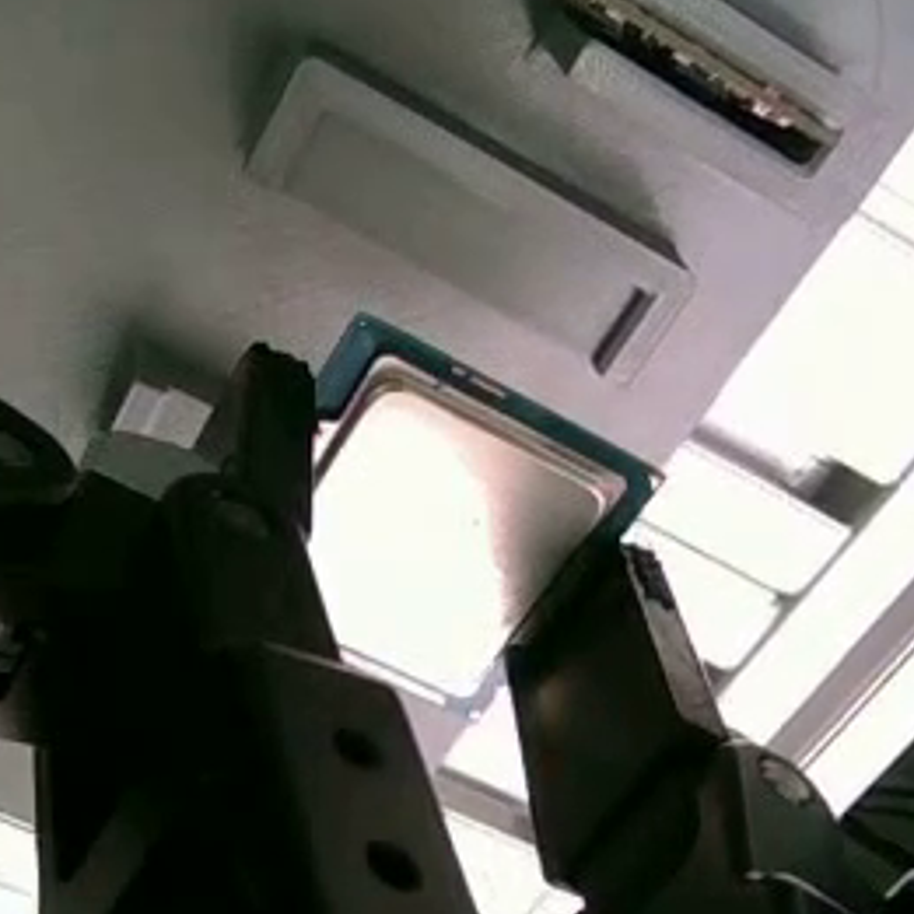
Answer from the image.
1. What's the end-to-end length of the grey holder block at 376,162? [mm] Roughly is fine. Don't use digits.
Fifty-six millimetres.
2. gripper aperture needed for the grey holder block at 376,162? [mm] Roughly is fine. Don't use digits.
Sixteen millimetres.
